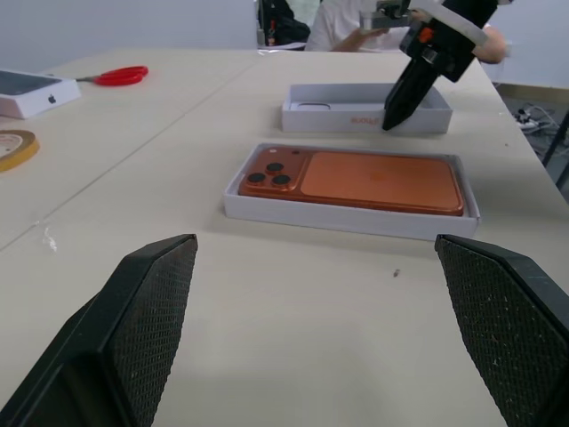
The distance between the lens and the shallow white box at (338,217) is 23.9 centimeters.
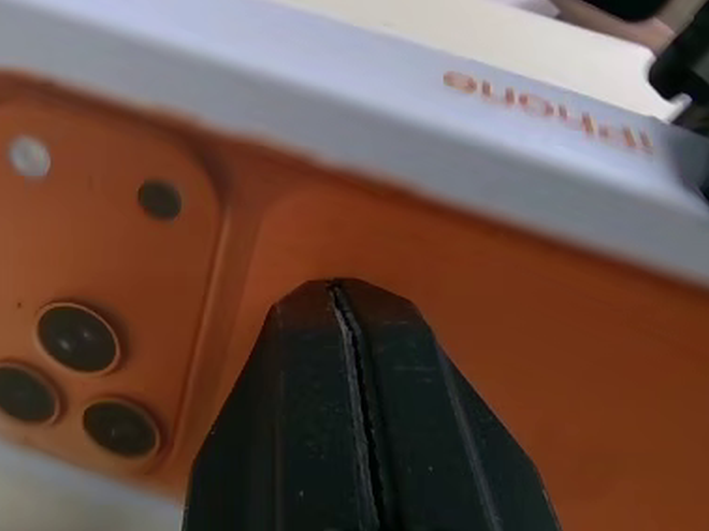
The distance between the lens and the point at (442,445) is 6.5 centimeters.
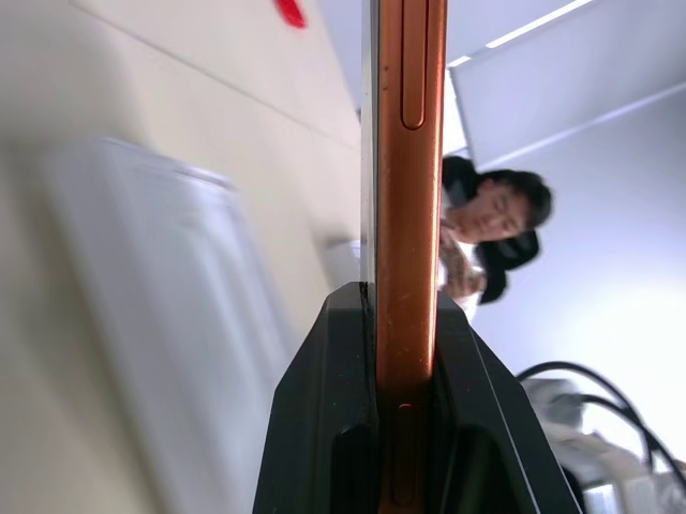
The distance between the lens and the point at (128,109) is 19.0 centimeters.
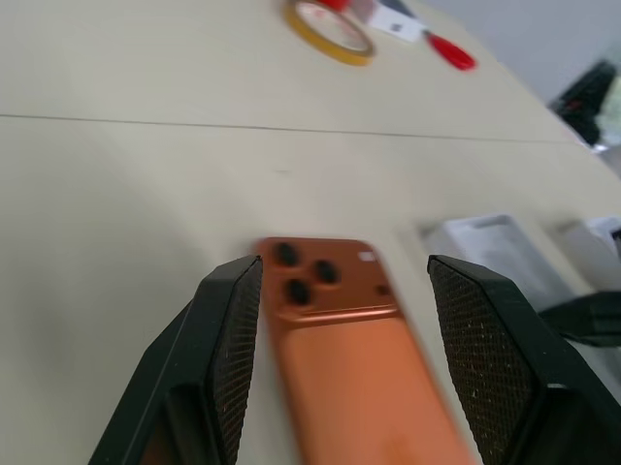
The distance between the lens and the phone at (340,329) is 16.8 centimeters.
